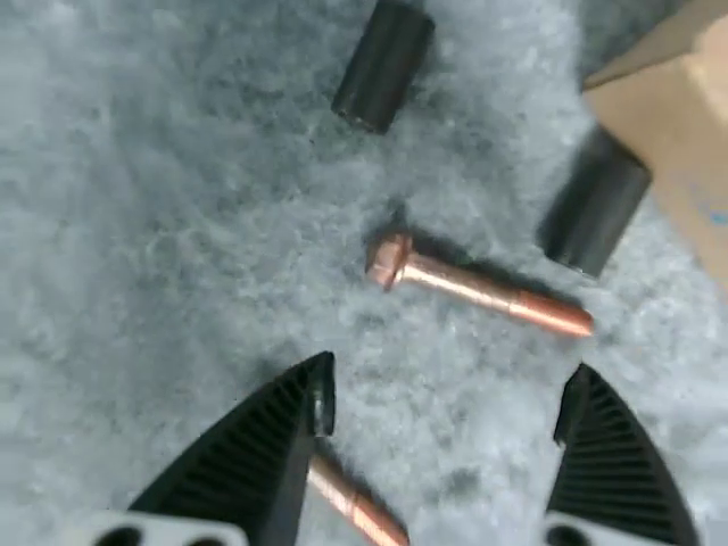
Where in the image do you see a copper bolt, and how far from the camera (in centimeters)? 477,290, 16 cm
